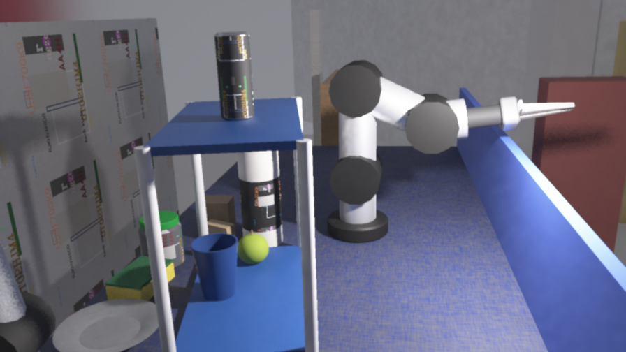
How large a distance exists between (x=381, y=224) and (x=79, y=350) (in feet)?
2.133

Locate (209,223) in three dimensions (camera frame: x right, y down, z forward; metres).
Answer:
(-0.234, 0.107, 1.187)

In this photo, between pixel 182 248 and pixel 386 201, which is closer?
pixel 182 248

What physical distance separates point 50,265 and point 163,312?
0.822 metres

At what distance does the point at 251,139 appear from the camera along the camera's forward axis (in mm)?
697

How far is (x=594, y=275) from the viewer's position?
59.8 cm

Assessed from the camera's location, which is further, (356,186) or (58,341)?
(356,186)

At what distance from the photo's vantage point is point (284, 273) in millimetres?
1007

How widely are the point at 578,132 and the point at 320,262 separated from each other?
1.110 meters

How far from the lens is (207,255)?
2.878 feet

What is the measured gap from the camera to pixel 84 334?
84.8cm

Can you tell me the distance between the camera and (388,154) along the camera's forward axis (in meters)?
1.864

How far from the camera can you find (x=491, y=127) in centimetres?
125.3

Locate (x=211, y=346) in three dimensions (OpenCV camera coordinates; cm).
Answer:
(-15.4, 25.8, 79.1)

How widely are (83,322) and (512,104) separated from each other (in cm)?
89.5

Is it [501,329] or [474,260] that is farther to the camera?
[474,260]

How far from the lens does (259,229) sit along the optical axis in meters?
1.130
